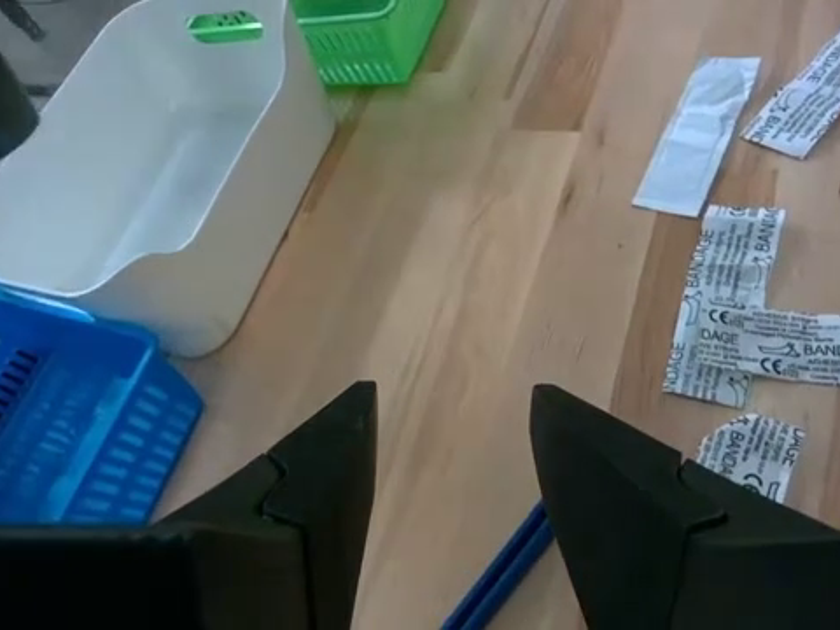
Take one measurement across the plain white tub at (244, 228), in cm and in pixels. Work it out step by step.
Physical size ≈ 15.4 cm
Edges: (50, 101), (289, 220)
Size in the image = sqrt((289 - 50)^2 + (220 - 101)^2) = 267 px
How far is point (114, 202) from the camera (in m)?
0.364
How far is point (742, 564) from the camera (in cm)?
5.0
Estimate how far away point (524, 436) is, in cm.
22.6
